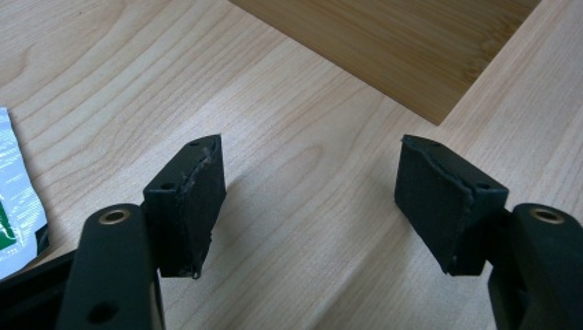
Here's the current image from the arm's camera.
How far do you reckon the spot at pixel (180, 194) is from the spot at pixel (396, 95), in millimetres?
94 millimetres.
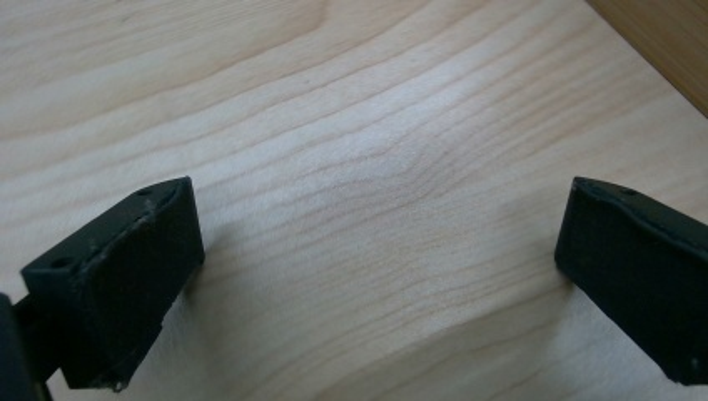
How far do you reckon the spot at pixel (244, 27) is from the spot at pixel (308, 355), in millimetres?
107 millimetres.
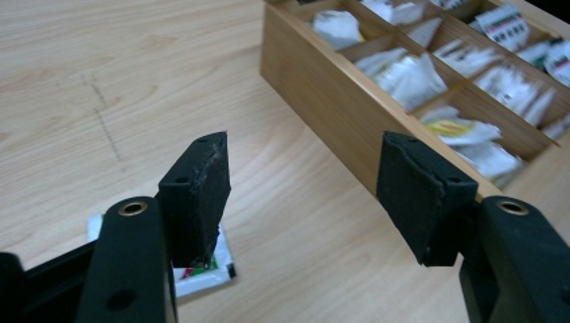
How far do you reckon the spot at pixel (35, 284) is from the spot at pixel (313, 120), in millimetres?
218 millimetres.
